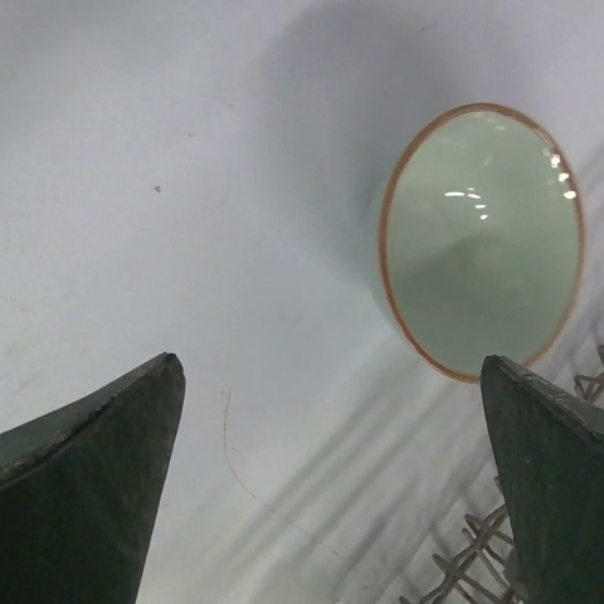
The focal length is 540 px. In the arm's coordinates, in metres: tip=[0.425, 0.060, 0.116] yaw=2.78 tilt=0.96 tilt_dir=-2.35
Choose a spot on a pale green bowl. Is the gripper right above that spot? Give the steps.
Pale green bowl: at (477, 239)
Going straight down, the gripper lands at: (212, 335)
Error right in the picture ≈ 0.135 m
Error up in the picture ≈ 0.046 m
Picture right, in the arm's axes = (cos(yaw), sin(yaw)) = (cos(2.78), sin(2.78)) = (-0.935, 0.354)
Picture up, in the arm's axes = (-sin(yaw), cos(yaw)) = (-0.354, -0.935)
Move = error right × picture right + error up × picture up = 0.135 × (-0.935, 0.354) + 0.046 × (-0.354, -0.935) = (-0.143, 0.005) m
New position = tip + move = (0.425, 0.060) + (-0.143, 0.005) = (0.282, 0.065) m
Distance to move = √((-0.143)² + 0.005²) = 0.143 m
Lined up (within 0.02 m)? 0.143 ≥ 0.02, so no
